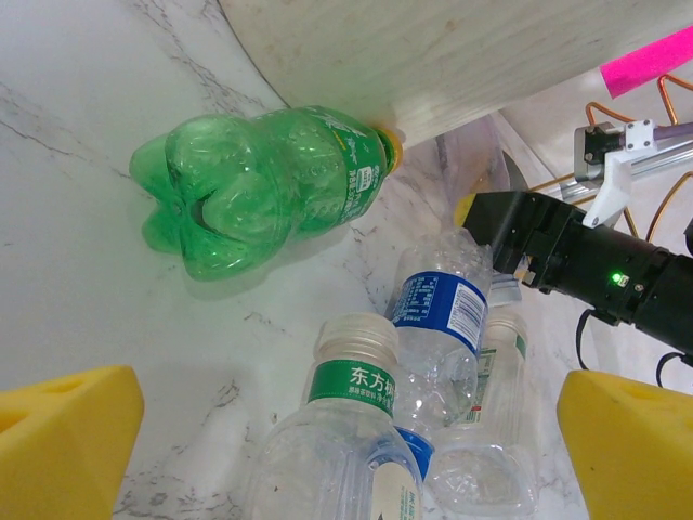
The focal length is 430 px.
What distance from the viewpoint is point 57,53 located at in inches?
6.53

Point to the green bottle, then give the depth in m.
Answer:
(261, 190), 0.147 m

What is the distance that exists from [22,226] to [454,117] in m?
0.230

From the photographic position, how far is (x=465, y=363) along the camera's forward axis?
0.230 m

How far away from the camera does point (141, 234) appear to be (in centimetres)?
17.1

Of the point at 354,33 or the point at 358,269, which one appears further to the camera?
the point at 358,269

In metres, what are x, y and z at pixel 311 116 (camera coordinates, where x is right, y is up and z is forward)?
(-0.015, 0.063, 0.188)

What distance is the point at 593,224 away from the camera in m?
0.288

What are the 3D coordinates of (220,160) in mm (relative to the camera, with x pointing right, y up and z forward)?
(-41, 32, 140)

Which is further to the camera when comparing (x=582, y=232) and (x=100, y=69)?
(x=582, y=232)

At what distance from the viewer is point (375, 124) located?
261mm

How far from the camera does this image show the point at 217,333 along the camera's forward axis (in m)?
0.185

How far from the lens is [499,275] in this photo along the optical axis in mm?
351

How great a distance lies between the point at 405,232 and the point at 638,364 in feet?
1.796

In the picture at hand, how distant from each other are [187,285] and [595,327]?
69.5cm

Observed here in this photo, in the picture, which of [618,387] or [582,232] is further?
[582,232]

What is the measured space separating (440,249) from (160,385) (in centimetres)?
18.6

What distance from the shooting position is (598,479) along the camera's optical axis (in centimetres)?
8.2
